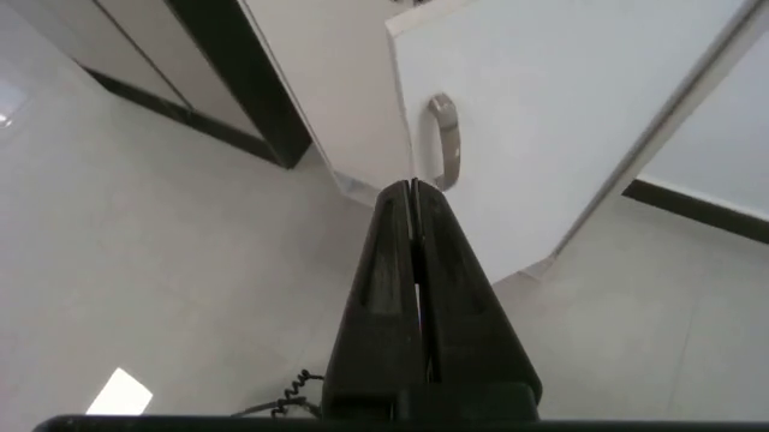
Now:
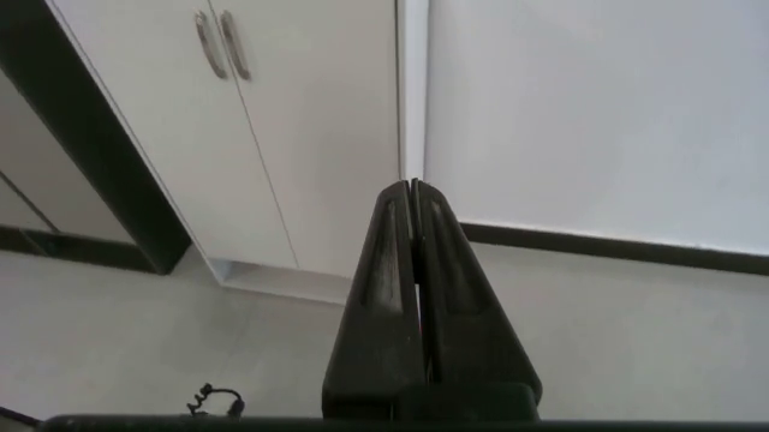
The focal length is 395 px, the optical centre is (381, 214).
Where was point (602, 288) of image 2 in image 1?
out of view
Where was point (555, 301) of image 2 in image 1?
[755, 371]
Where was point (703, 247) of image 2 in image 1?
out of view
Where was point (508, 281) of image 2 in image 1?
[690, 324]
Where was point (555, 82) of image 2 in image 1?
out of view
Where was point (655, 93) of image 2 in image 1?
out of view
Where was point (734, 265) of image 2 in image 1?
out of view
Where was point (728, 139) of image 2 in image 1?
out of view
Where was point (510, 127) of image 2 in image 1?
out of view
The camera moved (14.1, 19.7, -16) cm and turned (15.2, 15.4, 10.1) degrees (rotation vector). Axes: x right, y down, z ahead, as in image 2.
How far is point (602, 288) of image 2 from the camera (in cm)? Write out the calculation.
In image 1: out of view, so can't triangulate
Depth by eye: about 107.0 cm
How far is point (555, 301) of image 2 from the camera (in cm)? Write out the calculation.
In image 1: (755, 371)
Lens distortion: small
Corrected for the turn = (755, 371) rotated by (-15.2, -15.4, -10.1) degrees = (646, 403)
Parallax in y = 403 - 301 = 102 px
Pixels from centre = 403 - 214 = 189 px
Depth = (focal length * move down - pixels from centre * move ahead) / parallax = (395 * 19.7 - 189 * (-16)) / 102 = (7781.5 - (-3024)) / 102 = 10805.5 / 102 = 105.9 cm
